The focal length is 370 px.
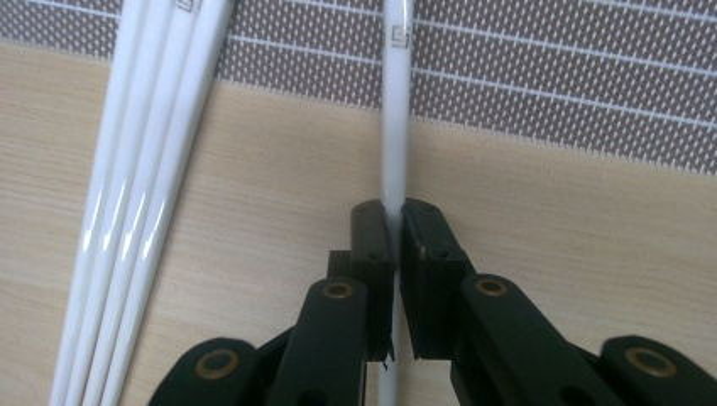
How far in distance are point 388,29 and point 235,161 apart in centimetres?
6.0

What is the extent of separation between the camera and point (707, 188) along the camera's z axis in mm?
105

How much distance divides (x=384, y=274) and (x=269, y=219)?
2.29 inches

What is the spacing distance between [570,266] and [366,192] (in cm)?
6.8

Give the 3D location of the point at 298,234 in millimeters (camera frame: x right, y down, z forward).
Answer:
(-19, 10, 120)

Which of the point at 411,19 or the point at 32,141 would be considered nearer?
the point at 411,19

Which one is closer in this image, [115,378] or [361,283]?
[361,283]

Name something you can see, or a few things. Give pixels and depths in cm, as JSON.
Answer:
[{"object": "chopstick", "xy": [398, 102], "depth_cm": 10.3}]

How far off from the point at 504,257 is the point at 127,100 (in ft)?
0.413

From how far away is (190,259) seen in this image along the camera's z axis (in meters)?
0.126

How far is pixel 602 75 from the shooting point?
101 mm

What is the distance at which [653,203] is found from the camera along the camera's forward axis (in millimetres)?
107

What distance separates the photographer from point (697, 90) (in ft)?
0.326

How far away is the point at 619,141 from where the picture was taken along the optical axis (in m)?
0.104

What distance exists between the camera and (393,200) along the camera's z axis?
10.2 cm

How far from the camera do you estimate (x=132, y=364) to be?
0.137 m

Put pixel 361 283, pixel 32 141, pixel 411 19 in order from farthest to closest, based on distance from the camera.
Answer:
pixel 32 141, pixel 411 19, pixel 361 283

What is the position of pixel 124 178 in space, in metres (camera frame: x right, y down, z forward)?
(-0.074, -0.008, 0.115)
